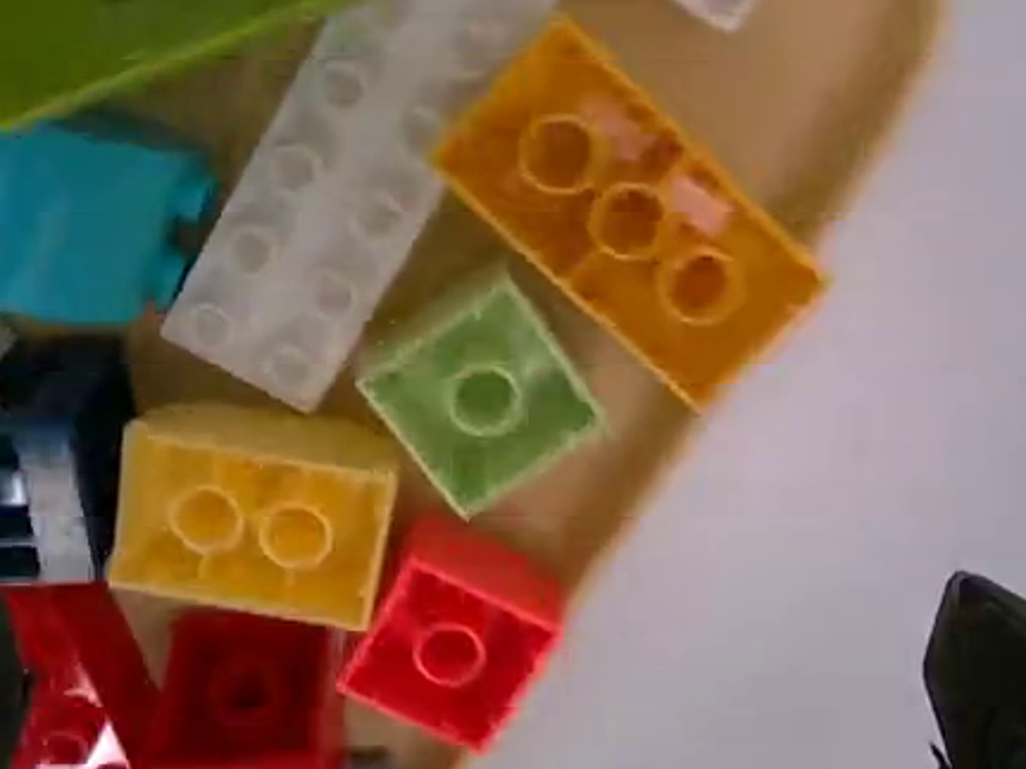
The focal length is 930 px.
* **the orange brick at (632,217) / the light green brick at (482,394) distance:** 40 millimetres
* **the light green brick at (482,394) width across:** 33 millimetres
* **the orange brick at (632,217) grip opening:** 32 millimetres
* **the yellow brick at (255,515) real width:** 48 millimetres
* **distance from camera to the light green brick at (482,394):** 163 millimetres
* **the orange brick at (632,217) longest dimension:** 64 millimetres
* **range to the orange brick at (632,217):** 155 millimetres
